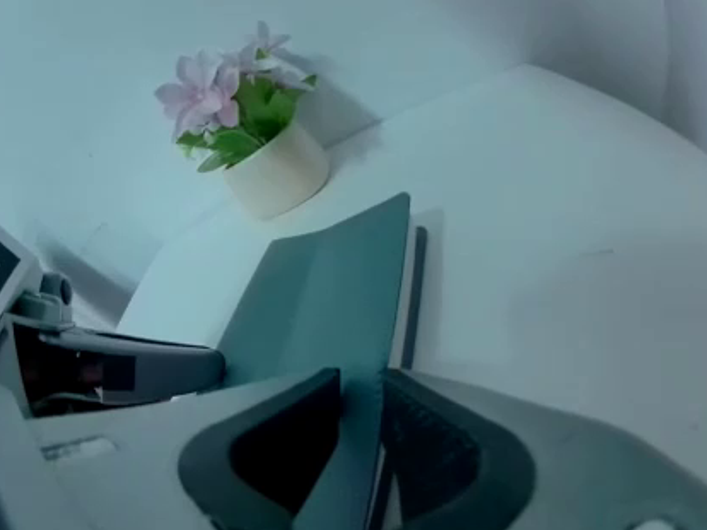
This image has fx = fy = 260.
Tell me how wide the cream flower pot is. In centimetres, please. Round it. 7 centimetres
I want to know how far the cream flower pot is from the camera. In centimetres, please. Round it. 28 centimetres
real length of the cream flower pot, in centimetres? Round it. 12 centimetres
